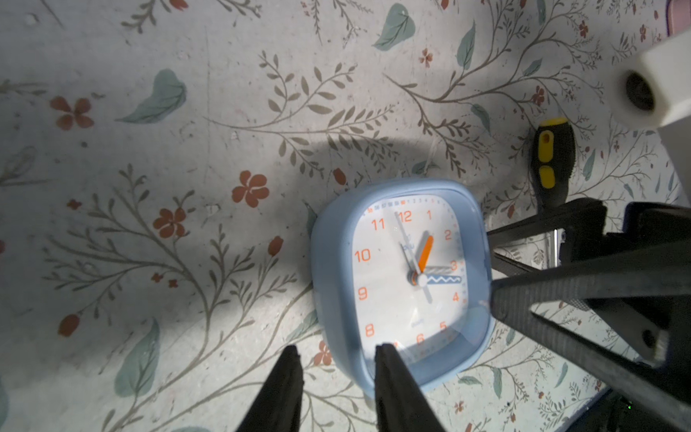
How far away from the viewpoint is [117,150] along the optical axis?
0.10 meters

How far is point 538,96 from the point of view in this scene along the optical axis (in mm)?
219

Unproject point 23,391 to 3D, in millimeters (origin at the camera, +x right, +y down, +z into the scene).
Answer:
(-117, 60, 92)

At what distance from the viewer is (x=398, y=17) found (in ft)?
0.49

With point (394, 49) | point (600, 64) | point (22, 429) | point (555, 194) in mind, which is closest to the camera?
point (22, 429)

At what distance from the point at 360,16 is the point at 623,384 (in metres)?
0.19

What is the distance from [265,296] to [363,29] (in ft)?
0.46

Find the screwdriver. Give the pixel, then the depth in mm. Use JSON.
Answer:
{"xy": [552, 166], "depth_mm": 208}

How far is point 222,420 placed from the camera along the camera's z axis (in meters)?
0.13

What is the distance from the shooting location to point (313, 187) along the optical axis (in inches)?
5.36

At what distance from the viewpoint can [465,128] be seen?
0.602 ft

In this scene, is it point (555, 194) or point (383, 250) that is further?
point (555, 194)

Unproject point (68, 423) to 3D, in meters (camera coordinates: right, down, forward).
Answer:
(-0.107, 0.075, 0.099)

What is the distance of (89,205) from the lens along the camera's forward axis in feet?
0.31

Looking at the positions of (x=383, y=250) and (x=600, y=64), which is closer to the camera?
(x=383, y=250)

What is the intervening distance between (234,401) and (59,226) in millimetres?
102

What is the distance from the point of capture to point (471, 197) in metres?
0.14

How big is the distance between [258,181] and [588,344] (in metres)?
0.15
